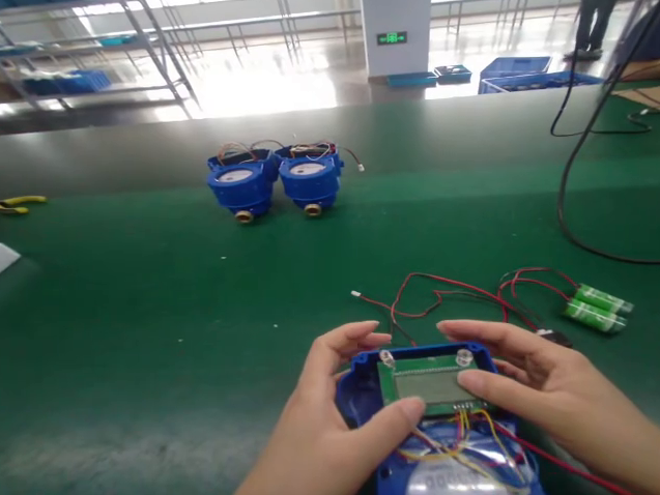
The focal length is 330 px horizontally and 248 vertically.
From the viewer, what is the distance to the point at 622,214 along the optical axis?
433mm

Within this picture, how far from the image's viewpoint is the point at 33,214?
67.9 centimetres

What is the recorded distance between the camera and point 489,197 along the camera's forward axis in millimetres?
518

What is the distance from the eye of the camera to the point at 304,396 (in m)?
0.21

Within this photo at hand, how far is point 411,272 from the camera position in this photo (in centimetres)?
41.2

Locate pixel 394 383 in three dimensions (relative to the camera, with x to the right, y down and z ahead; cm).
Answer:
(4.3, 11.5, 23.0)

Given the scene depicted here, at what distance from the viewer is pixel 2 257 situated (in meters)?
0.53

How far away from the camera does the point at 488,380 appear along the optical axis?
20.5 cm

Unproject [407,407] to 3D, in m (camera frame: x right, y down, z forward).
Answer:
(0.046, 0.120, 0.205)

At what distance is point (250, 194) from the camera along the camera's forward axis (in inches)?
19.99

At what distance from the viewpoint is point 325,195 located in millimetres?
518
